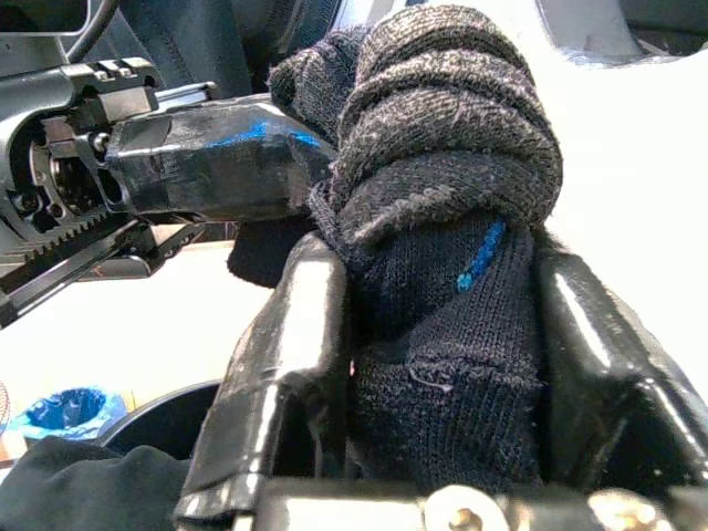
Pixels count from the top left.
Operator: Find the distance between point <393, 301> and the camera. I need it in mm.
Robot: Roughly 74 mm.
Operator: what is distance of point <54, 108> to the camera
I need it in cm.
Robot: Roughly 10.9 cm.
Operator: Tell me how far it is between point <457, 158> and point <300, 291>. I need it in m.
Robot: Roughly 0.033 m.
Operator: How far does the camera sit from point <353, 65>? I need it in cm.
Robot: Roughly 9.6 cm.
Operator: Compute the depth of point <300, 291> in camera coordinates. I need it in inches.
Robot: Roughly 2.7 in.
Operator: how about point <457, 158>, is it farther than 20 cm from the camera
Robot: No.
